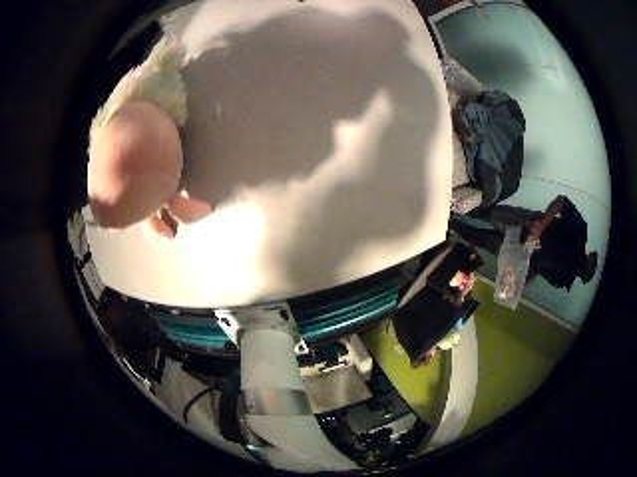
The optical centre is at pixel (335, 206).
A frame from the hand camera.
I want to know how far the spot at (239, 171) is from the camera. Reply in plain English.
It's about 12.0 cm away.

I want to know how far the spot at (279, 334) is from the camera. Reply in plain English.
It's about 18.6 cm away.

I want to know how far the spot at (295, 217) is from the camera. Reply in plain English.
It's about 14.8 cm away.

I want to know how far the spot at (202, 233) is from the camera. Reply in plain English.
It's about 11.5 cm away.

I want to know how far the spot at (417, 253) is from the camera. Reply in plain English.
It's about 23.6 cm away.

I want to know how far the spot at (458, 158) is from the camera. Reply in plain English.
It's about 72.1 cm away.

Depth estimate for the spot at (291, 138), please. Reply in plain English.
Depth: 13.1 cm.

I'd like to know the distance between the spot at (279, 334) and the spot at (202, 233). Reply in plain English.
Best guess: 20.5 cm.

